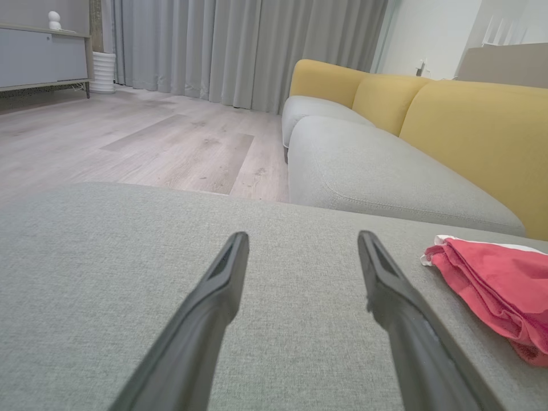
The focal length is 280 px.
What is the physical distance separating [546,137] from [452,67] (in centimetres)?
124.7

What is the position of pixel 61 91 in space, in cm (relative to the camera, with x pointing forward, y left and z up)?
(262.3, 187.2, 100.8)

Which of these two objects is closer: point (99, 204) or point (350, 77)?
point (99, 204)

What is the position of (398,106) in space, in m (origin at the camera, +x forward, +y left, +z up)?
(1.632, -0.744, 0.597)

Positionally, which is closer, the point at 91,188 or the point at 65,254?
the point at 65,254

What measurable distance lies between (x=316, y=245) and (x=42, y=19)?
302.8 cm

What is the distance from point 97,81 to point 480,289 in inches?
130.91

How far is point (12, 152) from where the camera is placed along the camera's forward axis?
1320 millimetres

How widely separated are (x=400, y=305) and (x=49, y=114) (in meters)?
2.457

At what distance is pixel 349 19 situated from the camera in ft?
10.275

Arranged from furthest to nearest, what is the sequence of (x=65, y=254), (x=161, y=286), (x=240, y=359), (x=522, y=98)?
(x=522, y=98), (x=65, y=254), (x=161, y=286), (x=240, y=359)

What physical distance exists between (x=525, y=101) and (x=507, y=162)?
0.645 feet

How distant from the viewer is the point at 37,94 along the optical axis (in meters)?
2.397

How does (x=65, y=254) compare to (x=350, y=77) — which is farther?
(x=350, y=77)

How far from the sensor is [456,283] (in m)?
0.247

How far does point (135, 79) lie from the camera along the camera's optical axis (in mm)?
3443

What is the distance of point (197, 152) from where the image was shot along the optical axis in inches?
68.32

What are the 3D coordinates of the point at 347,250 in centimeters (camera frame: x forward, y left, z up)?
(31.2, -8.4, -5.2)

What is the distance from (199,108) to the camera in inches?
117.81

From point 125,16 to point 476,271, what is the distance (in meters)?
4.046

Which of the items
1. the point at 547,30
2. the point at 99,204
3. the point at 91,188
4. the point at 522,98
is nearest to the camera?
the point at 99,204

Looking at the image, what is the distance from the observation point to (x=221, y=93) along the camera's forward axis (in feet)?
11.460

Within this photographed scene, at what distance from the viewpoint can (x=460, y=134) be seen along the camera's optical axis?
1.035 m
